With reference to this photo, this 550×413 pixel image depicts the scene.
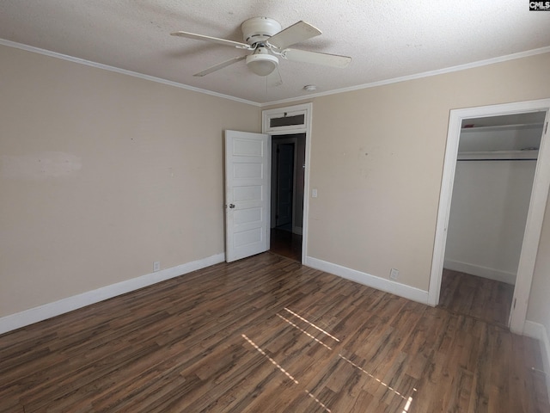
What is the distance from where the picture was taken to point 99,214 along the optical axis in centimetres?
276

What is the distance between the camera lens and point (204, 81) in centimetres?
309

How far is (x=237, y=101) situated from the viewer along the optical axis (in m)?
3.93

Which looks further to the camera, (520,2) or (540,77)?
(540,77)

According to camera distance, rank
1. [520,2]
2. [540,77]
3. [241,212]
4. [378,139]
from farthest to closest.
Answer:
[241,212] → [378,139] → [540,77] → [520,2]

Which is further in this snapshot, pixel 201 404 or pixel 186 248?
pixel 186 248

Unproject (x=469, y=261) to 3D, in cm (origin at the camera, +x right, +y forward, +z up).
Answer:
(279, 368, -80)

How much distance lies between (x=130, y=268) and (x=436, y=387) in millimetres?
3192

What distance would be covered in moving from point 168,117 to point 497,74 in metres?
3.45

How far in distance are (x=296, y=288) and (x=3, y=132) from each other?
3.26m

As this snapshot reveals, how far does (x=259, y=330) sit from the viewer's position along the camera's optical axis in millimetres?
2422

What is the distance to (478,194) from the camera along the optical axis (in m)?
3.54

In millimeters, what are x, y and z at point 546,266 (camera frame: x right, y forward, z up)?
(2352, 2223, -518)

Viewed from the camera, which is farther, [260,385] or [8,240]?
[8,240]

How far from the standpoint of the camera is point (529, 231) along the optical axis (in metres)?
2.28

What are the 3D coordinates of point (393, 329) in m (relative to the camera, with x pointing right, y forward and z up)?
(1.14, 2.46, -1.19)

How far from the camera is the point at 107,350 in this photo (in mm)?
2141

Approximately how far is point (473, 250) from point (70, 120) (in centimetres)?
515

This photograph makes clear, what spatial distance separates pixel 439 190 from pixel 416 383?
1.82 meters

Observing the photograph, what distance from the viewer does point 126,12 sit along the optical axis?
169 cm

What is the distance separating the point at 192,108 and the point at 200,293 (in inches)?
93.5

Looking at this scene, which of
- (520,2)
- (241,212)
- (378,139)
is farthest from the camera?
(241,212)

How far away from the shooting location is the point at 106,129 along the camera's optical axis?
272 cm
